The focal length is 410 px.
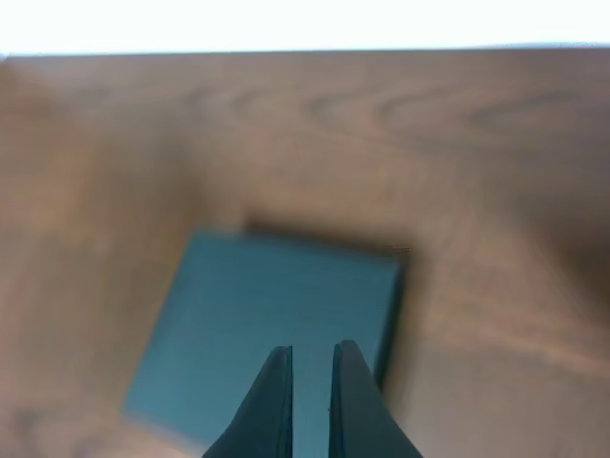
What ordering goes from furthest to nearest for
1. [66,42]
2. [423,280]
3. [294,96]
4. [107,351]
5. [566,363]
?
1. [66,42]
2. [294,96]
3. [107,351]
4. [423,280]
5. [566,363]

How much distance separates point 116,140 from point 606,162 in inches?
24.32

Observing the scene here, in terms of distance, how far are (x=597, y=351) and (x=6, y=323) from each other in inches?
25.91

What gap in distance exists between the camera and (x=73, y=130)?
0.650m

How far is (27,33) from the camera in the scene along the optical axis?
76.8 centimetres

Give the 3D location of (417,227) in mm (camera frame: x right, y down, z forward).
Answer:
(116, -2, 431)

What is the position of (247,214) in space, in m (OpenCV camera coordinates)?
(-0.070, -0.018, 0.493)

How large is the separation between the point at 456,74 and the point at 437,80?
0.023 meters

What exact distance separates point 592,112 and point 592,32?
0.102 m

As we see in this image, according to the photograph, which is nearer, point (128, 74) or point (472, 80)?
point (472, 80)

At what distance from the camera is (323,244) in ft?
1.478

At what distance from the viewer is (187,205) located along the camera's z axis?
0.524 metres

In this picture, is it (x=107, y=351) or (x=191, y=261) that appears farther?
(x=107, y=351)

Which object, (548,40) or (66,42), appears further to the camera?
(66,42)

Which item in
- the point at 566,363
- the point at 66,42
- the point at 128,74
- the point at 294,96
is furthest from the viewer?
the point at 66,42

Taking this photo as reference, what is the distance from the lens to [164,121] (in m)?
0.601

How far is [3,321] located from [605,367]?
2.200ft

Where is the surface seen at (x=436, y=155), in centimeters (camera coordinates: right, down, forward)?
(14.4, -8.0, 45.9)

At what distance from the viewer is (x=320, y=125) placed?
51.9 centimetres

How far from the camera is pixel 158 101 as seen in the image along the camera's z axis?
623mm

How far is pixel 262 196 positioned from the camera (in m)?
0.498

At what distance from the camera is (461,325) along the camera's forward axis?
0.382m

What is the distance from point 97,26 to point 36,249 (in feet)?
1.326
